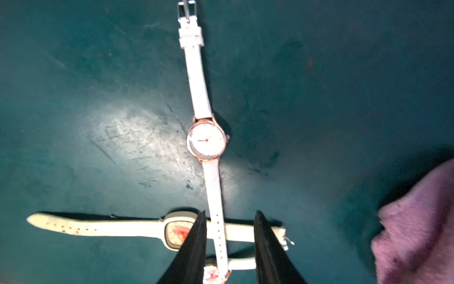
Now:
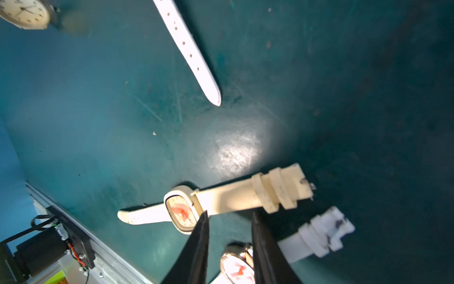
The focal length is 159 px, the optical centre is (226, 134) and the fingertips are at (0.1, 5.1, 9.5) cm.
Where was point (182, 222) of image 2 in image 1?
[177, 241]
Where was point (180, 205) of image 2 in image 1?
[182, 227]
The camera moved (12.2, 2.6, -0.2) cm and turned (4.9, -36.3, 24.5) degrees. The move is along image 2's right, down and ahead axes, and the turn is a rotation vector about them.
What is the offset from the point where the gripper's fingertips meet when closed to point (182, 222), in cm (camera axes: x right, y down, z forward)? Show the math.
Match in image 1: (177, 241)
Lens distortion: small
Without the rotation = (177, 241) rotated by (-4.9, 36.3, -24.5) degrees = (342, 264)
Disparity in x = 342 − 182 = 160 px
Pixels from centre = 342 − 226 = 116 px
Depth = (focal length × move right − pixels from centre × move ahead) ÷ disparity = (159 × 12.2 − 116 × (-0.2)) ÷ 160 = (1939.8 − (-23.2)) ÷ 160 = 1963 ÷ 160 = 12.3 cm
Right of the camera ≈ -3.4 cm
Down from the camera ≈ 6.4 cm
Offset = (right, down, depth) − fingertips = (-3.4, 6.4, 12.3) − (0.1, 5.1, 9.5) = (-3.5, 1.3, 2.8) cm
Between the fingers? no
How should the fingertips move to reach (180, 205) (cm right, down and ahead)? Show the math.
Match in image 1: (182, 227)
Lens distortion: small
Without the rotation = (182, 227) rotated by (-4.9, 36.3, -24.5) degrees = (340, 247)
Disparity in x = 340 − 180 = 160 px
Pixels from centre = 340 − 226 = 114 px
Depth = (focal length × move right − pixels from centre × move ahead) ÷ disparity = (159 × 12.2 − 114 × (-0.2)) ÷ 160 = (1939.8 − (-22.8)) ÷ 160 = 1962.6 ÷ 160 = 12.3 cm
Right of the camera ≈ -3.5 cm
Down from the camera ≈ 5.1 cm
Offset = (right, down, depth) − fingertips = (-3.5, 5.1, 12.3) − (0.1, 5.1, 9.5) = (-3.6, 0.0, 2.8) cm
Between the fingers? no
